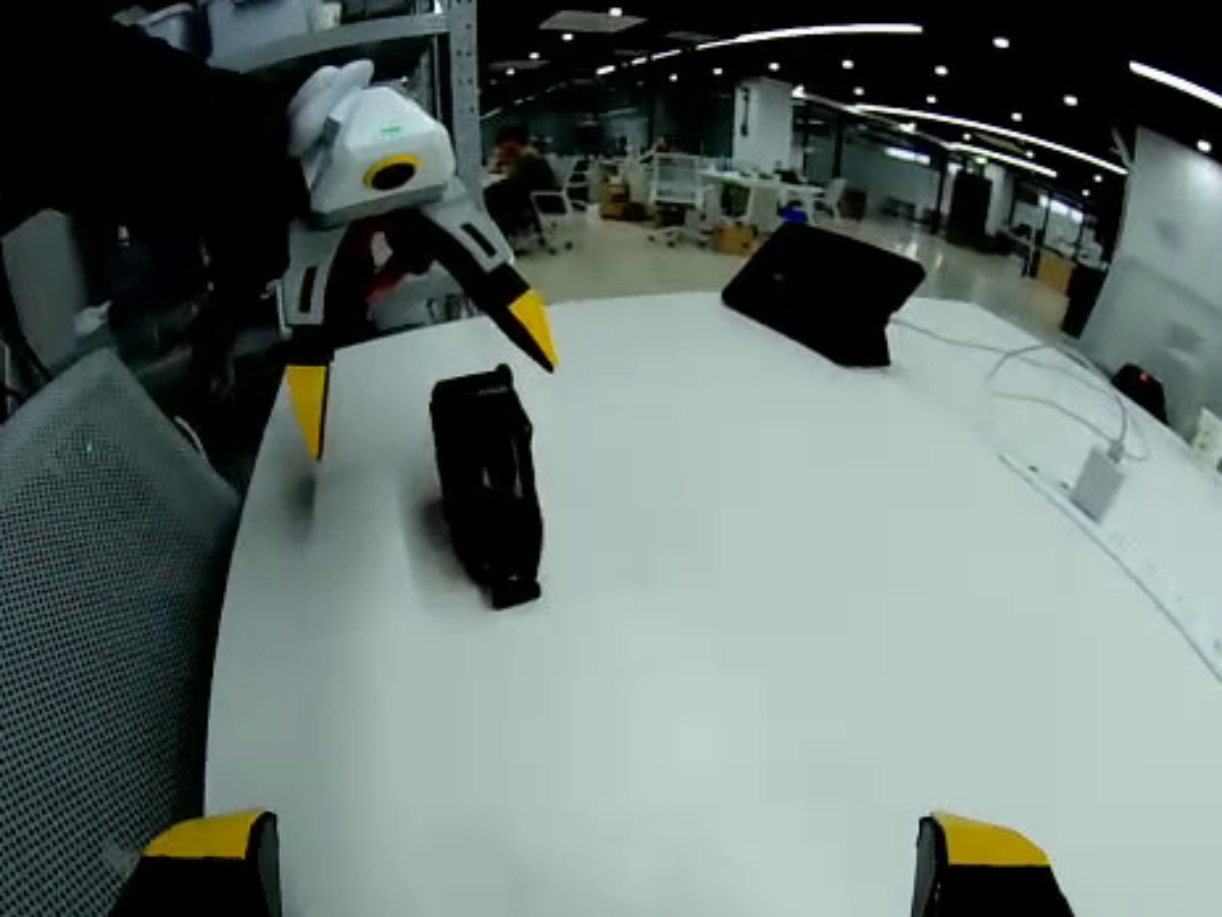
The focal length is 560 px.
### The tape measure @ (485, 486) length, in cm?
about 11.6 cm

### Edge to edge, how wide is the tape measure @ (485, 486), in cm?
about 4.9 cm

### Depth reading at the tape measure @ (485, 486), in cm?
about 26.4 cm

